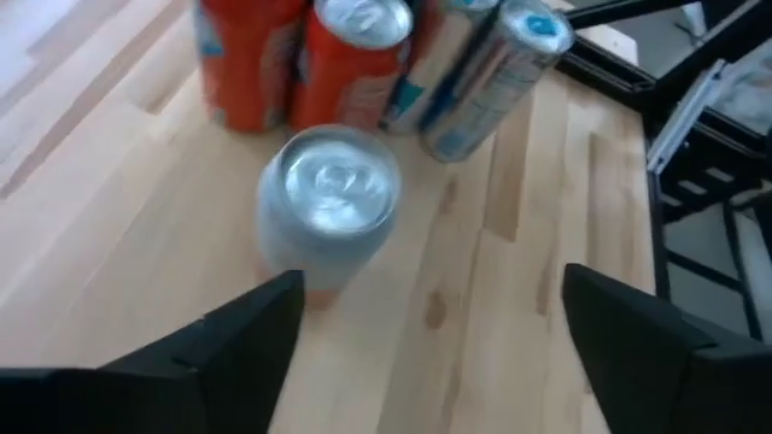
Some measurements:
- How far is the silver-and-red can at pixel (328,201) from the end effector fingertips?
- roughly 3.1 inches
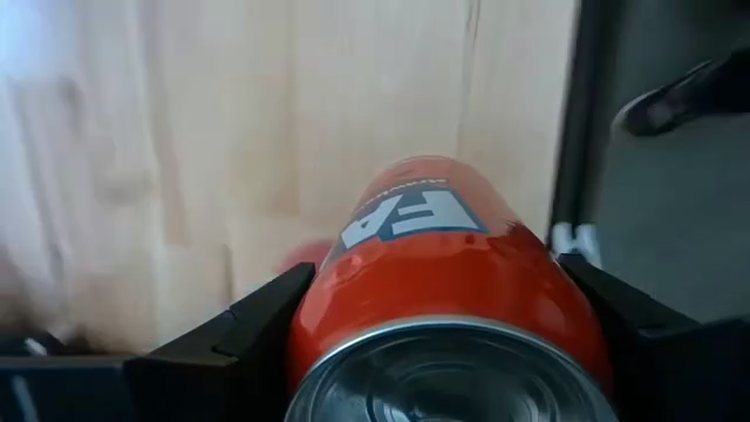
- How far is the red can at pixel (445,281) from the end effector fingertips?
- roughly 2.1 inches
